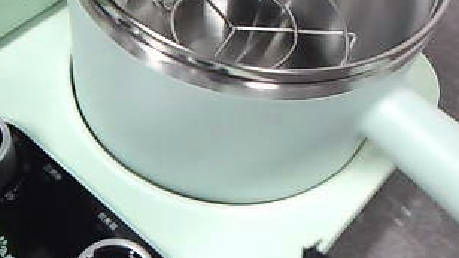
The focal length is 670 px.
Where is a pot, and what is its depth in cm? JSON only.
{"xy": [216, 79], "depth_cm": 23.1}
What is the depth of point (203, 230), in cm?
29.1
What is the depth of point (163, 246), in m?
0.28
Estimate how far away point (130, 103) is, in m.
0.27
